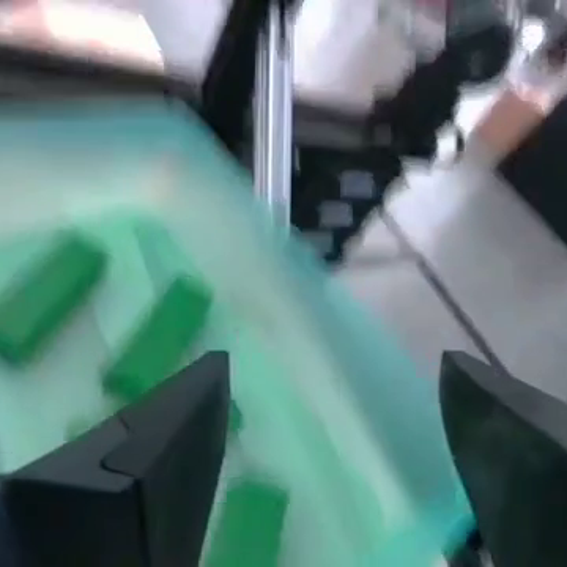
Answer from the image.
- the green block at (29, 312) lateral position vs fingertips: left 13 centimetres
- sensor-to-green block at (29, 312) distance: 23 centimetres
